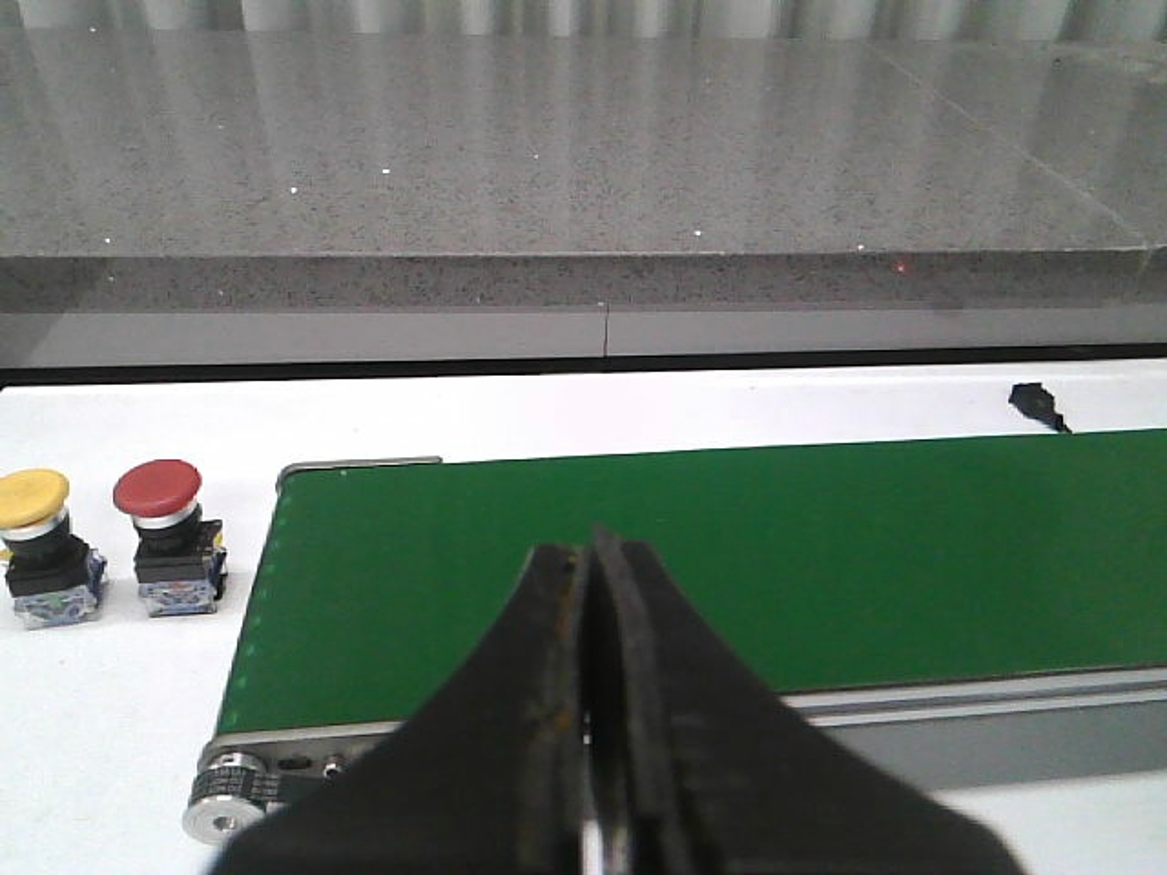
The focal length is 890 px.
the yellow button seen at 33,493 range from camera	41.8 centimetres
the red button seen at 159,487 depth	42.4 centimetres
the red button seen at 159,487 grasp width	3.7 centimetres
